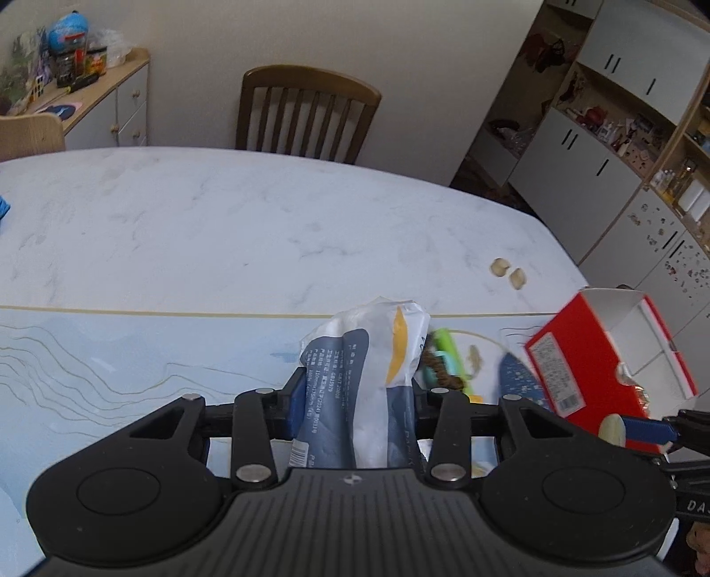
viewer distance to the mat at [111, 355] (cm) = 22.2
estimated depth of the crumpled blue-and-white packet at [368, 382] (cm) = 11.1
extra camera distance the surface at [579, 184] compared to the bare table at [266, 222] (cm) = 142.7
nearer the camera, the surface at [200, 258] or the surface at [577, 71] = surface at [200, 258]
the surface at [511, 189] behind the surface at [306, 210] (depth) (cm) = 207.8
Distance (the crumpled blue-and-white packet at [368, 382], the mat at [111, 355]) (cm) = 23.5
